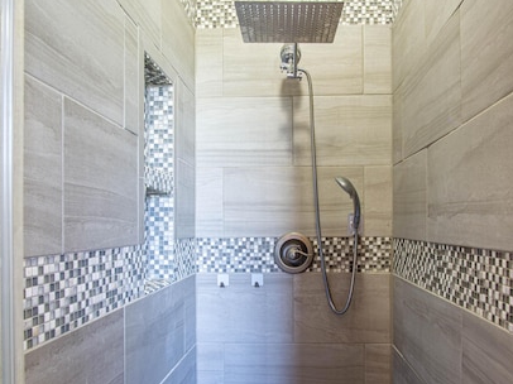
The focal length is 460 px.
Which is closer to where the photo was taken from, the recessed wall niche or the shower hose near 319,222?

Measured from the camera, the closer of the recessed wall niche and the shower hose near 319,222 is the recessed wall niche.

Give the true size of the recessed wall niche along its longest axis.

Taking its longest dimension, the recessed wall niche measures about 0.82 m.

Length of the straight line joining the shower hose near 319,222 and the recessed wall niche near 158,178?

The vector from the shower hose near 319,222 to the recessed wall niche near 158,178 has a length of 0.65 m.

